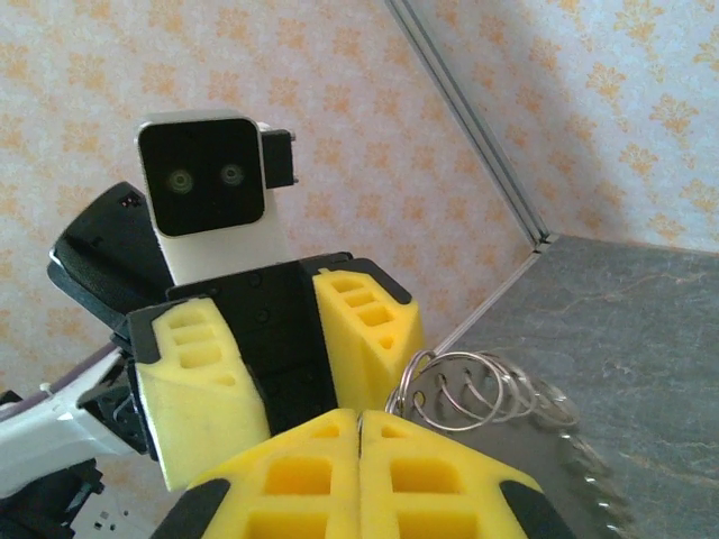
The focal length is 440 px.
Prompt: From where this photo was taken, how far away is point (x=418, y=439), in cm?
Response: 7.6 cm

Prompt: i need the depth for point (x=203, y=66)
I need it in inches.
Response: 26.7 in

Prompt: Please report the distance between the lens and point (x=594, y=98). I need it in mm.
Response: 602 mm

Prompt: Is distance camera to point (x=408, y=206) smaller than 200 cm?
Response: yes

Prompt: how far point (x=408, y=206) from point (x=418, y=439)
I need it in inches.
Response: 30.8 in

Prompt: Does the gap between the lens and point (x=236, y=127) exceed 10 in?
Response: no

